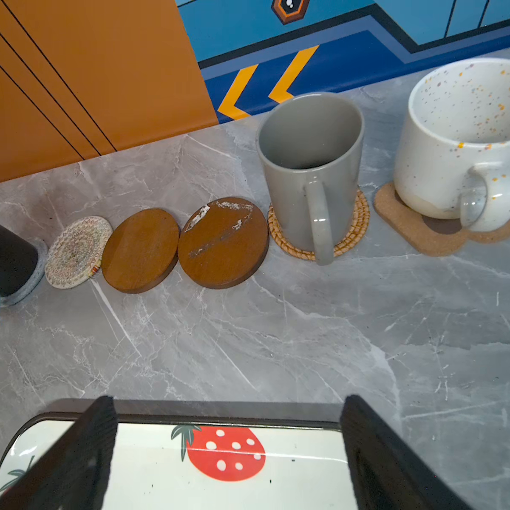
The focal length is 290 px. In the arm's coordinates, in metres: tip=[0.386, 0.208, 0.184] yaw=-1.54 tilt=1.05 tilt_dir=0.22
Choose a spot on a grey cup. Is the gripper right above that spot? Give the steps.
Grey cup: at (311, 131)
Going straight down, the gripper lands at: (292, 425)
Offset right in the image ≈ 0.051 m
Offset up in the image ≈ 0.203 m
Image right, in the arm's axes = (cos(yaw), sin(yaw)) = (cos(-1.54), sin(-1.54)) = (0.031, -1.000)
Image up, in the arm's axes = (-sin(yaw), cos(yaw)) = (1.000, 0.031)
Move = offset right · image right + offset up · image up = 0.051 · (0.031, -1.000) + 0.203 · (1.000, 0.031) = (0.205, -0.045) m
Goal = tip + move = (0.386, 0.208) + (0.205, -0.045) = (0.591, 0.163) m
Distance to move = √(0.205² + (-0.045)²) = 0.210 m
Lined up (within 0.02 m)? 0.210 ≥ 0.02, so no
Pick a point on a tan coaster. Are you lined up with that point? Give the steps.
Tan coaster: at (433, 236)
Going straight down, the gripper lands at: (292, 425)
Offset right in the image ≈ 0.146 m
Offset up in the image ≈ 0.140 m
Image right, in the arm's axes = (cos(yaw), sin(yaw)) = (cos(-1.54), sin(-1.54)) = (0.031, -1.000)
Image up, in the arm's axes = (-sin(yaw), cos(yaw)) = (1.000, 0.031)
Move = offset right · image right + offset up · image up = 0.146 · (0.031, -1.000) + 0.140 · (1.000, 0.031) = (0.145, -0.142) m
Goal = tip + move = (0.386, 0.208) + (0.145, -0.142) = (0.531, 0.066) m
Distance to move = √(0.145² + (-0.142)²) = 0.203 m
Lined up (within 0.02 m)? 0.203 ≥ 0.02, so no
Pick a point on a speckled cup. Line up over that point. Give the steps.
Speckled cup: at (484, 107)
Going straight down, the gripper lands at: (292, 425)
Offset right in the image ≈ 0.195 m
Offset up in the image ≈ 0.213 m
Image right, in the arm's axes = (cos(yaw), sin(yaw)) = (cos(-1.54), sin(-1.54)) = (0.031, -1.000)
Image up, in the arm's axes = (-sin(yaw), cos(yaw)) = (1.000, 0.031)
Move = offset right · image right + offset up · image up = 0.195 · (0.031, -1.000) + 0.213 · (1.000, 0.031) = (0.219, -0.188) m
Goal = tip + move = (0.386, 0.208) + (0.219, -0.188) = (0.605, 0.020) m
Distance to move = √(0.219² + (-0.188)²) = 0.289 m
Lined up to begin with (within 0.02 m)? 0.289 ≥ 0.02, so no
